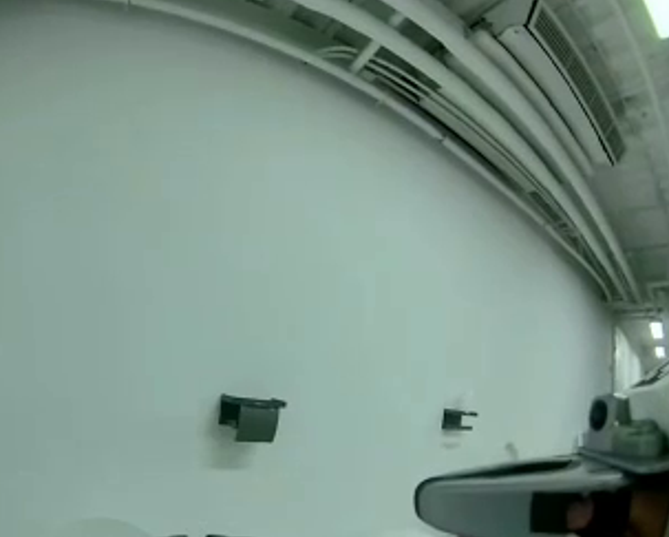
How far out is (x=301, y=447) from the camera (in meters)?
1.046

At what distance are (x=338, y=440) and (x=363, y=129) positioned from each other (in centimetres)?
136.6

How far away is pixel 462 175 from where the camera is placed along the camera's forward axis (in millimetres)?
2164

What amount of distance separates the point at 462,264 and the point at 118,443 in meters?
1.820

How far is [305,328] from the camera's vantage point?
45.98 inches

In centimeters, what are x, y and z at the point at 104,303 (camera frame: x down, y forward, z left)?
(6.6, 76.9, 61.5)

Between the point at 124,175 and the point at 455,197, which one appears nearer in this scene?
the point at 124,175

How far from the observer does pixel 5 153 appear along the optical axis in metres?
0.697

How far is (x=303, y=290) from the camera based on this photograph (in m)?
1.202

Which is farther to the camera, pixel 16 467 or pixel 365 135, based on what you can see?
pixel 365 135

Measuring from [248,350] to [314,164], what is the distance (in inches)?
31.22

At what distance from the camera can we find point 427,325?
63.04 inches

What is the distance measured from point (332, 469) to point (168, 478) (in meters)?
0.617

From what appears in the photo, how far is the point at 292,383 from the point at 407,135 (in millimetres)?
1438

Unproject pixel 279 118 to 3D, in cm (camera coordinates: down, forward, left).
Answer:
(-60.2, 136.1, 18.5)

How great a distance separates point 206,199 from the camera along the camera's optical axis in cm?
105.9

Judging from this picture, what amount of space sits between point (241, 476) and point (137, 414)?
0.400 m

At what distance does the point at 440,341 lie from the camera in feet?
5.402

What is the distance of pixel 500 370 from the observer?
200.1 centimetres

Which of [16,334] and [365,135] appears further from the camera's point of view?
[365,135]

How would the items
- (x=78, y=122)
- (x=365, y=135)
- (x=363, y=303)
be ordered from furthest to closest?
(x=365, y=135), (x=363, y=303), (x=78, y=122)

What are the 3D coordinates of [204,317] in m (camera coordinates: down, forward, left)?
(0.134, 0.945, 0.381)

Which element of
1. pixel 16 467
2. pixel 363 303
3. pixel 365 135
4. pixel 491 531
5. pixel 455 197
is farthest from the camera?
pixel 455 197
